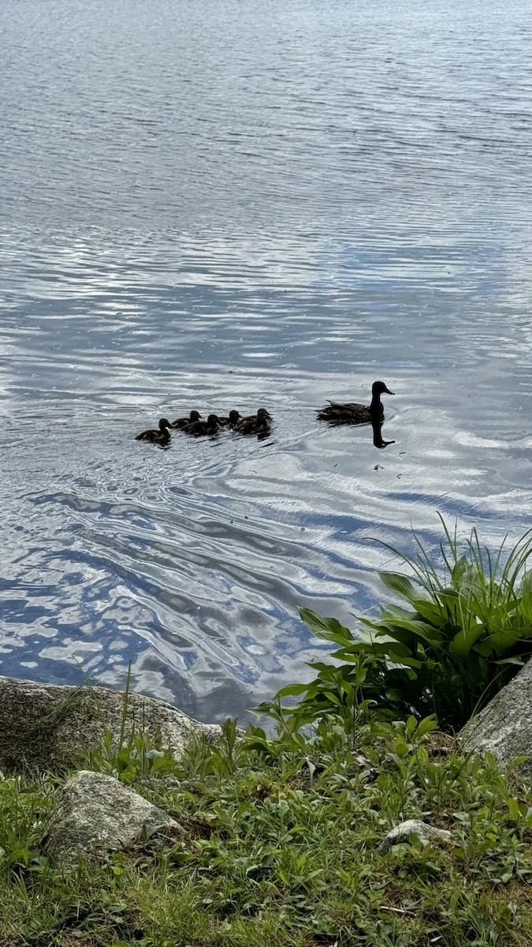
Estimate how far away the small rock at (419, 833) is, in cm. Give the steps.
Edge pixels: (379, 846), (452, 834)
True size ≈ 25.4 cm
Size in the image = sqrt((452 - 379)^2 + (846 - 834)^2) = 74 px
Focal length ≈ 1050 px
Distance from the camera = focal length * true size / size in the image = 1050 * 25.4 / 74 = 360.4 cm
